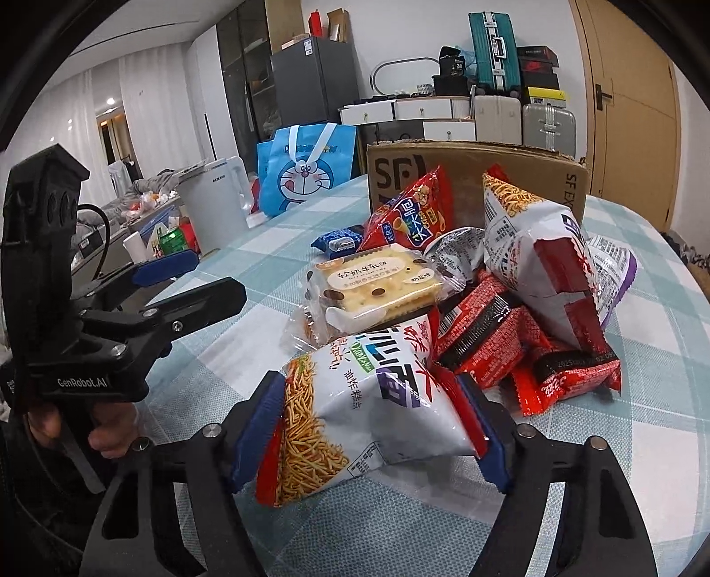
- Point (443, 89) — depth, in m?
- 1.469 m, roughly.
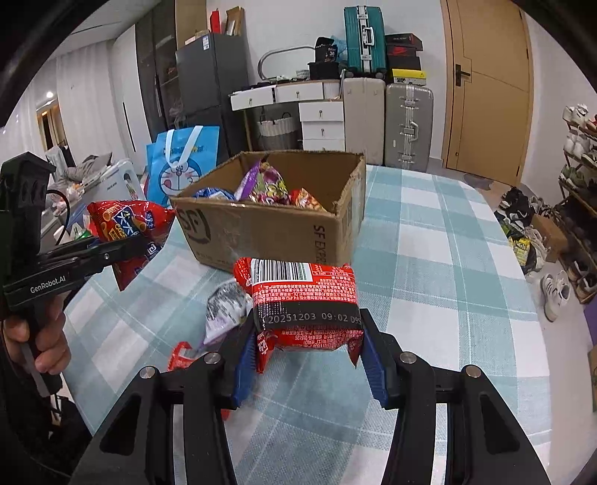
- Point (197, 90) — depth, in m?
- 1.619 m, roughly.
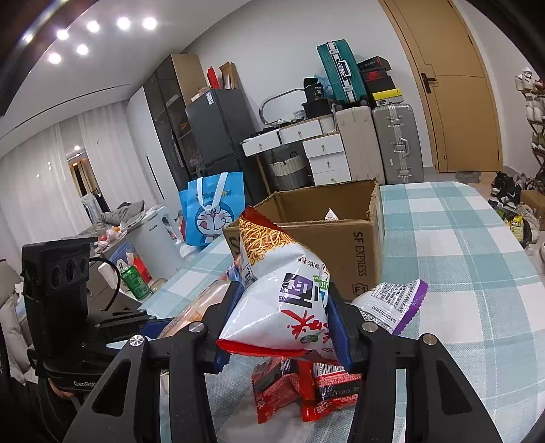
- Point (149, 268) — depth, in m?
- 0.666 m, roughly.
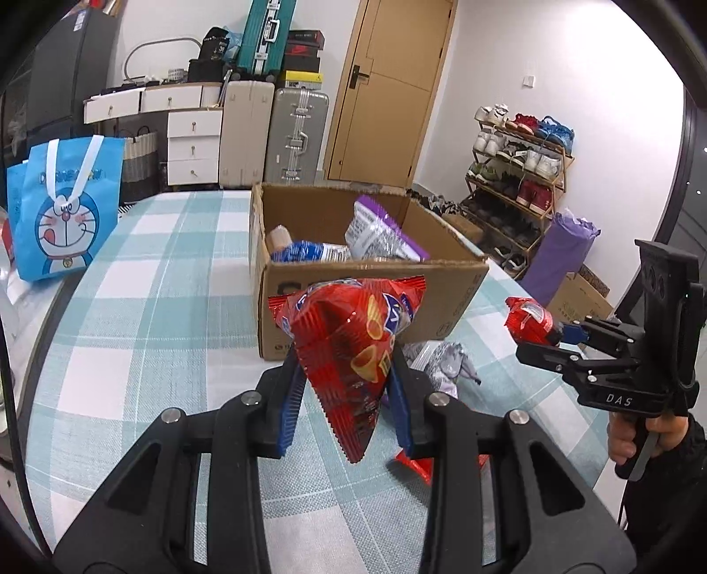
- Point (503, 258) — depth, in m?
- 1.847 m, roughly.
